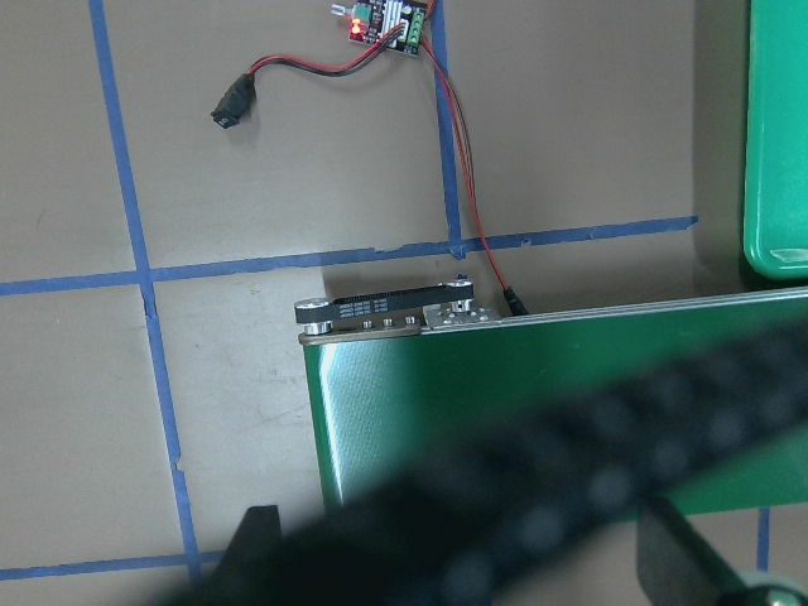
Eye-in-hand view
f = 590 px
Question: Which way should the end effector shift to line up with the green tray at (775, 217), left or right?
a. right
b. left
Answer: a. right

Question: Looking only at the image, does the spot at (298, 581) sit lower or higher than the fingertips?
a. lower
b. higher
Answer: a. lower

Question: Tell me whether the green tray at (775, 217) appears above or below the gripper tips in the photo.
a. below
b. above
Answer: b. above

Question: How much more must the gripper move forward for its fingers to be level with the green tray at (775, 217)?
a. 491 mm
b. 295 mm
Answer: b. 295 mm

